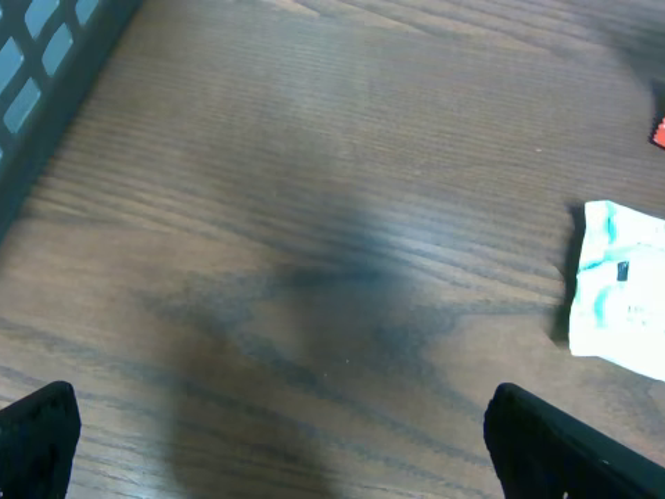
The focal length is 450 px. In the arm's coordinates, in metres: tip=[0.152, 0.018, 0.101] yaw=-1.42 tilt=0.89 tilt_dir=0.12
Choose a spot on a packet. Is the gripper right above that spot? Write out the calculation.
Packet: at (643, 323)
Spot straight below the gripper: (264, 436)
Offset right in the image ~ 0.174 m
Offset up in the image ~ 0.049 m
Image right, in the arm's axes = (cos(yaw), sin(yaw)) = (cos(-1.42), sin(-1.42)) = (0.150, -0.989)
Image up, in the arm's axes = (-sin(yaw), cos(yaw)) = (0.989, 0.150)
Move = offset right * image right + offset up * image up = 0.174 * (0.150, -0.989) + 0.049 * (0.989, 0.150) = (0.075, -0.165) m
New position = tip + move = (0.152, 0.018) + (0.075, -0.165) = (0.227, -0.147) m
Distance to move = sqrt(0.075**2 + (-0.165)**2) = 0.181 m
Lined up (within 0.02 m)? 0.181 >= 0.02, so no
